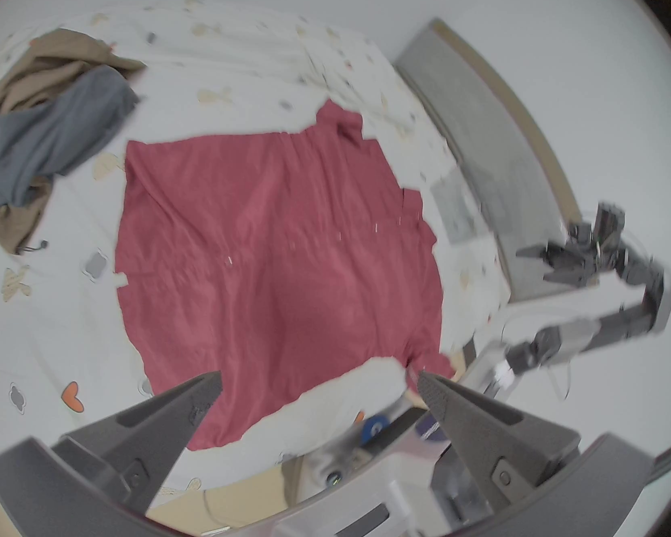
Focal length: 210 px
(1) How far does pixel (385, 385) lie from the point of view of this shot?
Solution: Approximately 372 millimeters.
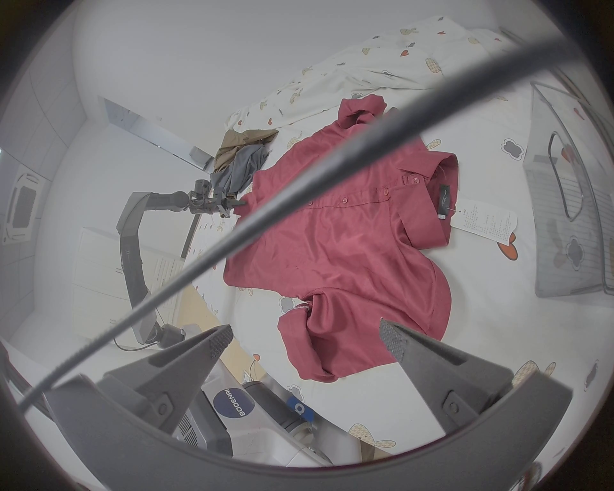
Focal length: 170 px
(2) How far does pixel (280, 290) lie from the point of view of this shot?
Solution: Approximately 346 millimeters.
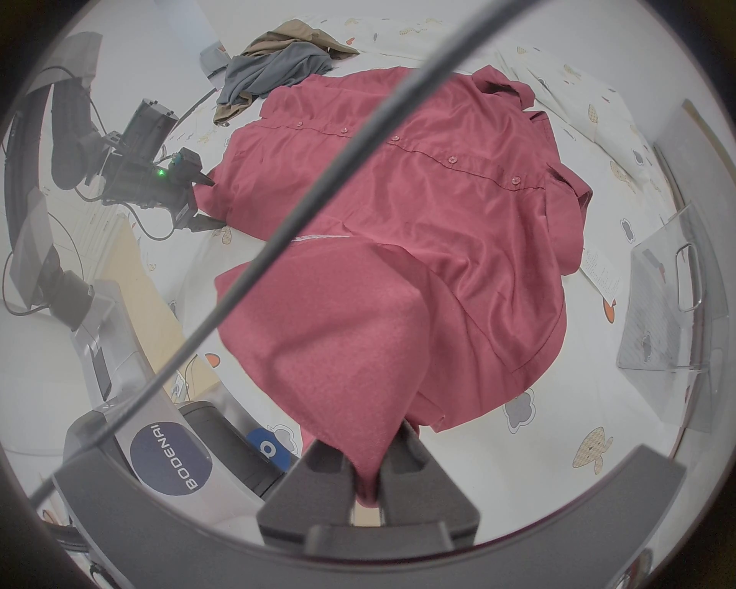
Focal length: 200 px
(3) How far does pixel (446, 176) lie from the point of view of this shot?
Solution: Approximately 206 millimeters.
